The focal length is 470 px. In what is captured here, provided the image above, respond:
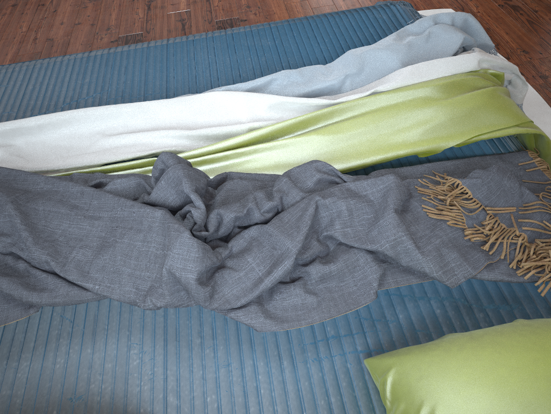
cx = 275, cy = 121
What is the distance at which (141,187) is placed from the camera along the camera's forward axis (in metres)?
1.18

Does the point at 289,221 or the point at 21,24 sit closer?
the point at 289,221

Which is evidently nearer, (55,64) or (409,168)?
(409,168)

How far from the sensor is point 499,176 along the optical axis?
114 centimetres

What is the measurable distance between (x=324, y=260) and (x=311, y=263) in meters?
0.03

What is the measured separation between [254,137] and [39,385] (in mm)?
756

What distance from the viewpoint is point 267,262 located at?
3.26ft

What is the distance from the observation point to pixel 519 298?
102cm

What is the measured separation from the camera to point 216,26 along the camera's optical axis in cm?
256

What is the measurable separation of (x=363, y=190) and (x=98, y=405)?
711 millimetres

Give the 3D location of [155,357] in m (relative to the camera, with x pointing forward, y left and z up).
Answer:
(0.99, 0.25, -0.50)

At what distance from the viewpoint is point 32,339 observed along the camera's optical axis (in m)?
1.04

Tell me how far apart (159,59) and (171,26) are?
2.73ft

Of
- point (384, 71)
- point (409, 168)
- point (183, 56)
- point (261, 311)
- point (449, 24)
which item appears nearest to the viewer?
point (261, 311)

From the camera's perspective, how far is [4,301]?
1003mm

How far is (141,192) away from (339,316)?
555mm

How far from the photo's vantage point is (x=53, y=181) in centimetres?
121

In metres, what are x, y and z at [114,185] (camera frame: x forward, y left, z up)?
(1.16, 0.40, -0.16)

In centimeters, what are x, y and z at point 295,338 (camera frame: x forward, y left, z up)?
(100, -4, -46)

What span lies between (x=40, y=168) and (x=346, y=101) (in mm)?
916

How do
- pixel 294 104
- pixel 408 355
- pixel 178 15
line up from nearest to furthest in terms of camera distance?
pixel 408 355
pixel 294 104
pixel 178 15

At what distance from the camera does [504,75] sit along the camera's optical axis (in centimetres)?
157
